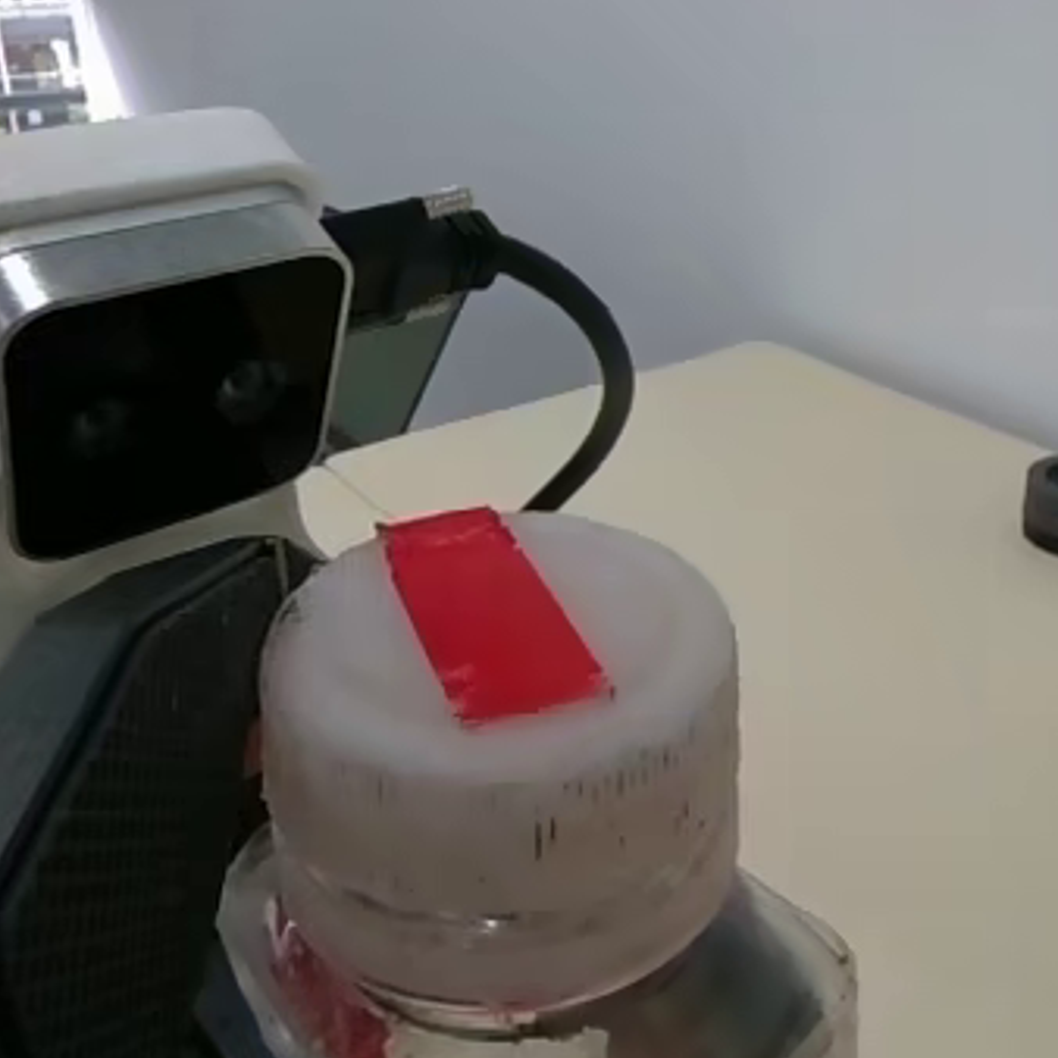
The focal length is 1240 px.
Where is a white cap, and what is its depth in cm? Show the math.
Position in the image: (530, 859)
Endpoints: (264, 760), (737, 760)
Span in pixels = 737 - 264 = 473 px
Physical span ≈ 3.5 cm
Distance from the camera = focal length * physical span / span in pixels = 1240 * 3.5 / 473 = 9.2 cm
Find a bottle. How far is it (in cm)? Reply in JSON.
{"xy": [508, 953], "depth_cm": 8.7}
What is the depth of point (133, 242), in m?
0.125
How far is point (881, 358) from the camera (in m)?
0.808
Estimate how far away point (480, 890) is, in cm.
8.5
